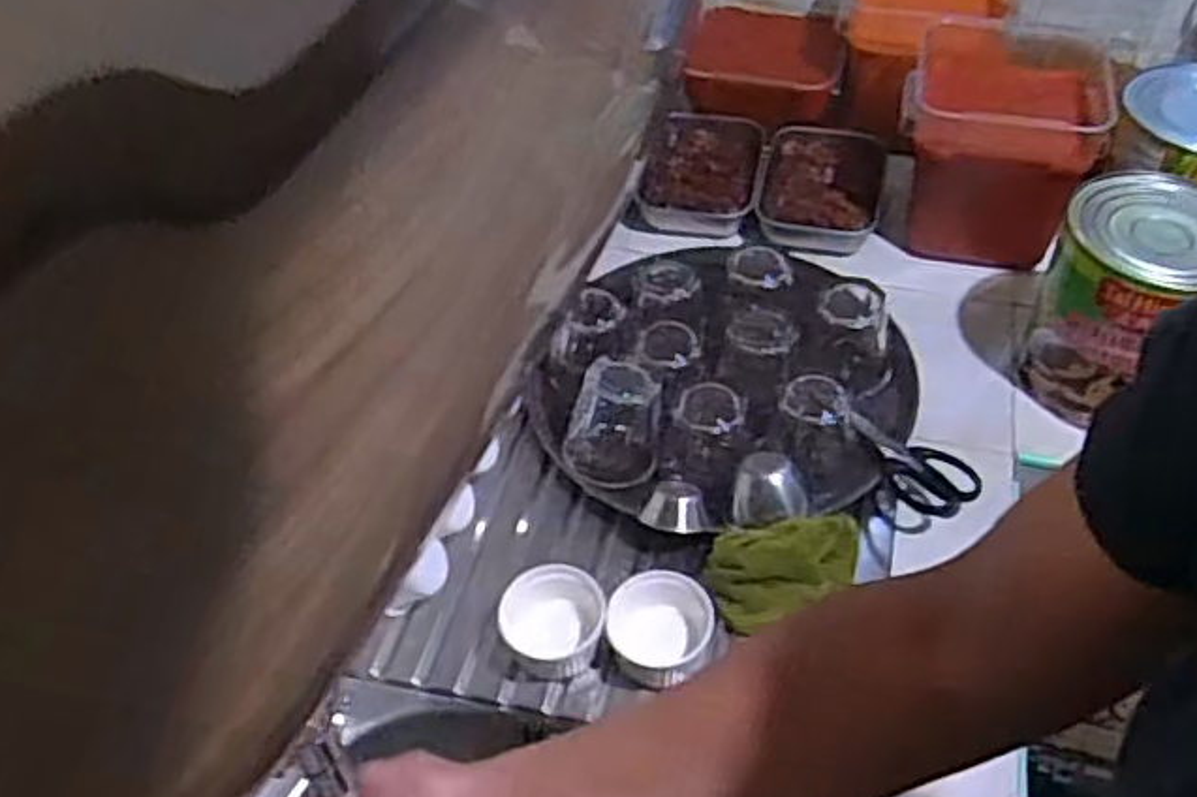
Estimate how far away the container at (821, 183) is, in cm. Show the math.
Opposite edges: (759, 191), (883, 191)
Actual span ≈ 13.2 cm
Apparent span = 883 − 759 = 124 px
Focal length ≈ 1050 px
Depth = focal length × actual span ÷ apparent span = 1050 × 13.2 ÷ 124 = 111.8 cm
